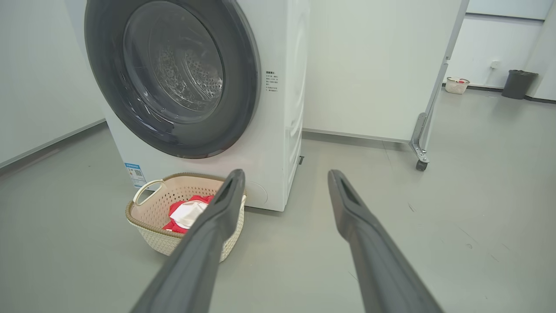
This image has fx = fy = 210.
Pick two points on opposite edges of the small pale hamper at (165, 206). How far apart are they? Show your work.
Actual span ≈ 21.9 cm
Opposite edges: (143, 237), (190, 173)
Span in pixels = √((190 − 143)² + (237 − 173)²) = 79 px
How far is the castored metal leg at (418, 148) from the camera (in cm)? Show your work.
Actual span ≈ 25.2 cm
Opposite edges: (417, 117), (420, 170)
Span in pixels = √((420 − 417)² + (170 − 117)²) = 53 px
Distance = focal length × actual span ÷ span in pixels = 210 × 25.2 ÷ 53 = 99.8 cm
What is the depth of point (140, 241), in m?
0.620
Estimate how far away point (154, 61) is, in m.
0.550
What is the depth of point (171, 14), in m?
0.463
